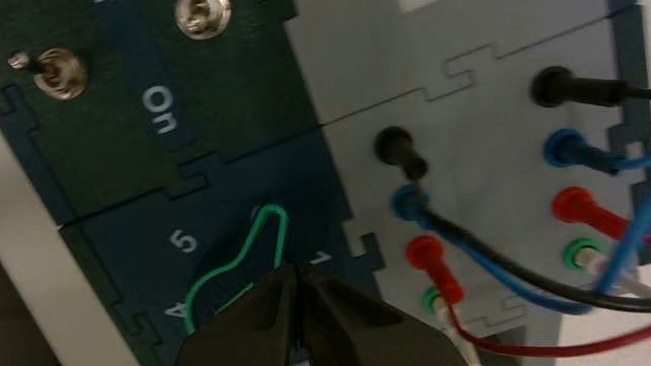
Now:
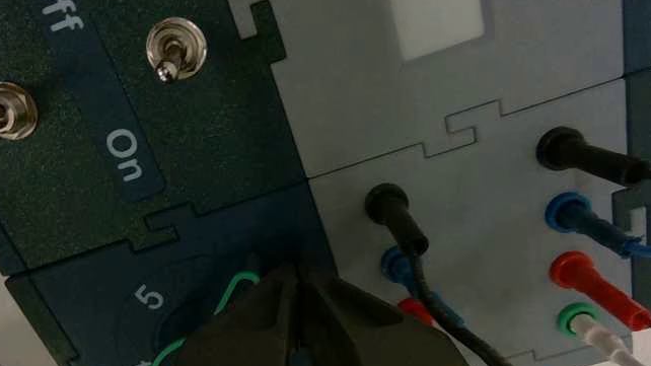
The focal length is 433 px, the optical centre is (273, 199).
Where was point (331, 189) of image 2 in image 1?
[342, 134]
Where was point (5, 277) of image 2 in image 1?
[58, 226]
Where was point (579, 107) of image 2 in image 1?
[568, 48]
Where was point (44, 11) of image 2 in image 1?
out of view
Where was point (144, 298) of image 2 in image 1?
[179, 242]
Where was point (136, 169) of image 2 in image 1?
[169, 122]
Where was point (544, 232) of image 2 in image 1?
[544, 169]
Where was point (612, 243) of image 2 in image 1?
[602, 164]
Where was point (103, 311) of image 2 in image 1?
[143, 256]
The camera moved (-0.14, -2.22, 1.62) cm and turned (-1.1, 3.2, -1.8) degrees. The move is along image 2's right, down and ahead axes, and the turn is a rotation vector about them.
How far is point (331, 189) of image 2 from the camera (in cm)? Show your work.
In image 1: (342, 134)
Lens distortion: small
With the camera's turn undone = (342, 134) rotated by (1.1, -3.2, 1.8) degrees = (320, 128)
Parallax in y = 128 - 189 = -61 px
Pixels from centre = 128 - 199 = -71 px
Depth = (focal length * move down - pixels from centre * move ahead) / parallax = (433 * (-2.22) - (-71) * 1.62) / (-61) = (-961.26 - (-115.02)) / (-61) = -846.24 / (-61) = 13.9 cm
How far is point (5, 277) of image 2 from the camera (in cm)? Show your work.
In image 1: (58, 226)
Lens distortion: small
With the camera's turn undone = (58, 226) rotated by (1.1, -3.2, 1.8) degrees = (27, 211)
Parallax in y = 211 - 277 = -66 px
Pixels from centre = 211 - 199 = 12 px
Depth = (focal length * move down - pixels from centre * move ahead) / parallax = (433 * (-2.22) - 12 * 1.62) / (-66) = (-961.26 - 19.44) / (-66) = -980.7 / (-66) = 14.9 cm
